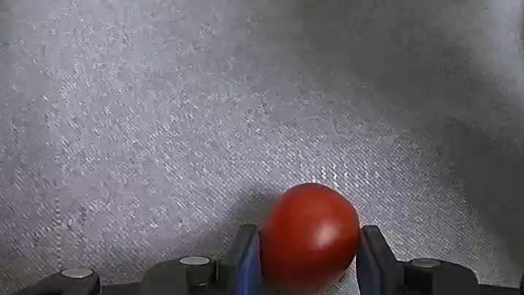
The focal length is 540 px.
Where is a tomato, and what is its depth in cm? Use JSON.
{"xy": [312, 226], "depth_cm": 14.2}
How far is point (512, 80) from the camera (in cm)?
25.9
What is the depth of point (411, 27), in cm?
25.9
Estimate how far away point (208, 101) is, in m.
0.207
